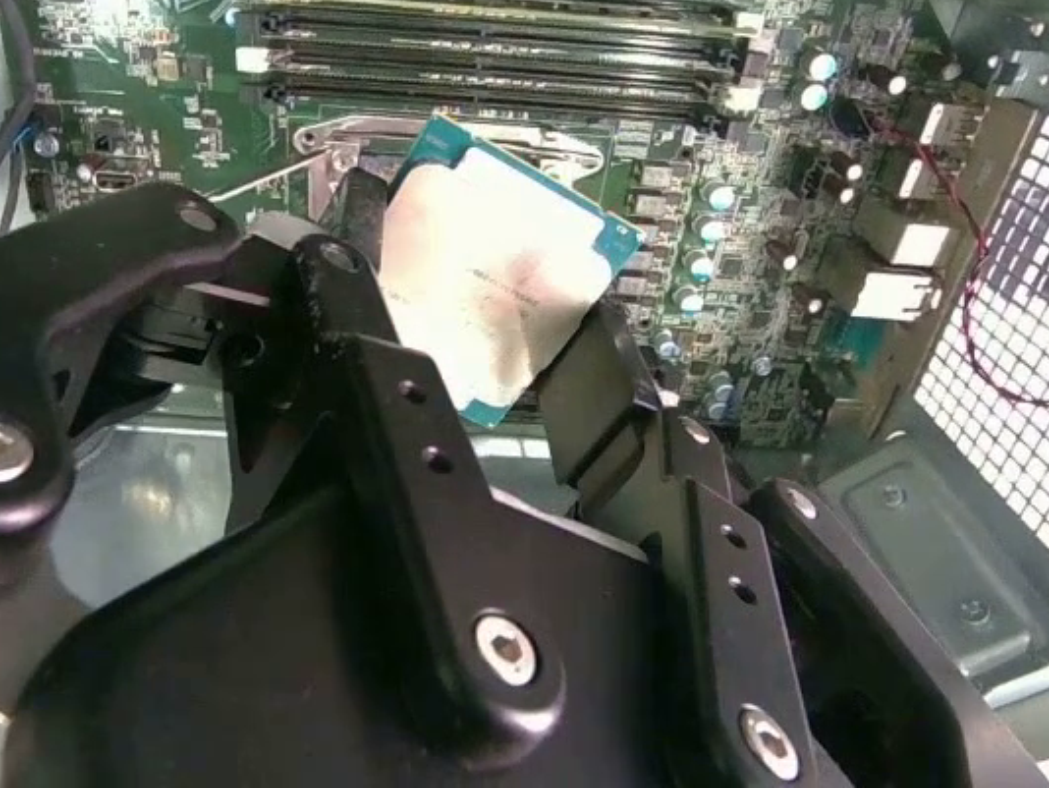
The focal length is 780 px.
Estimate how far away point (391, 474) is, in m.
0.074
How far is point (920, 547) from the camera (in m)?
0.233
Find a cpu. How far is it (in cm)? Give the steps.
Position in the image: (496, 287)
Endpoints: (390, 200), (568, 336)
Apparent span = √((568 - 390)² + (336 - 200)²) = 224 px
True span ≈ 4.3 cm
Depth = focal length · true span / apparent span = 780 · 4.3 / 224 = 15.0 cm
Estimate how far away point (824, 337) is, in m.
0.298
